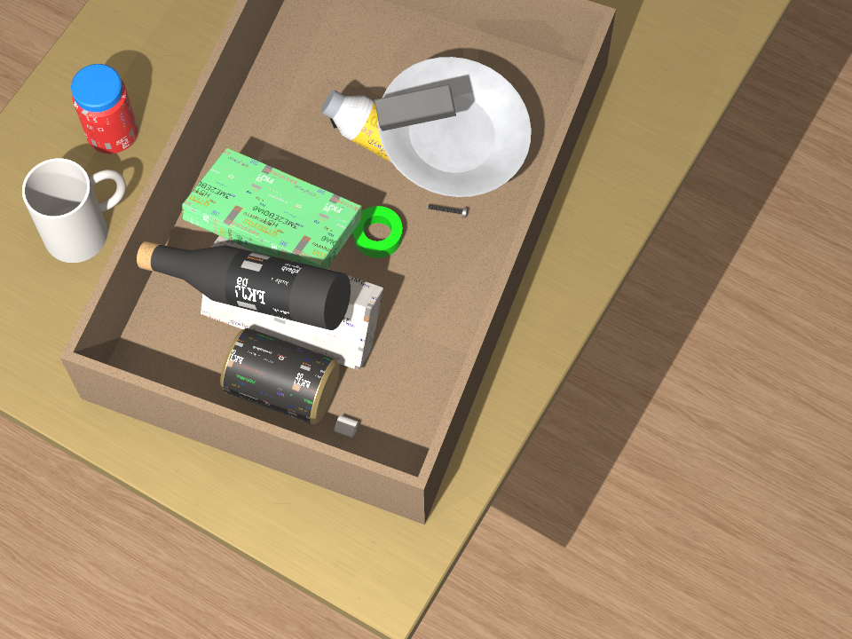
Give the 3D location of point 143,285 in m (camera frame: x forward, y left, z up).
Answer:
(1.993, 0.314, 0.038)

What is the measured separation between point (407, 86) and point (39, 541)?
3.782 ft

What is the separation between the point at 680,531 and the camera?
2802 mm

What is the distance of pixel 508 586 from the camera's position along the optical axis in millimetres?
2769

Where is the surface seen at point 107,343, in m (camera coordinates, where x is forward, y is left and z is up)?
(1.942, 0.344, -0.025)

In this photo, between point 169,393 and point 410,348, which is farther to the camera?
point 410,348

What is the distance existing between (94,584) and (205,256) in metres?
1.066

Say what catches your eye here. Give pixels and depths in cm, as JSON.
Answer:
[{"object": "can", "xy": [280, 375], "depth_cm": 188.0}, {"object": "cap", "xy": [346, 426], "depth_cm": 191.4}]

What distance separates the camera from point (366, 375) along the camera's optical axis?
6.419ft

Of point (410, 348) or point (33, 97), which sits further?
point (33, 97)

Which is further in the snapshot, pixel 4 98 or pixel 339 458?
pixel 4 98

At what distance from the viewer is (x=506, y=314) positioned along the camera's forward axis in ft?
6.461

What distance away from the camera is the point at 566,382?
2901mm

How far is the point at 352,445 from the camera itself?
192.5cm

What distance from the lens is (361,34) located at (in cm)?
212.8

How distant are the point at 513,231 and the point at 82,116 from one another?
1.636ft

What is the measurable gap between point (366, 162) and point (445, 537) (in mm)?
453

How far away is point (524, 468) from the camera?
2.845 m
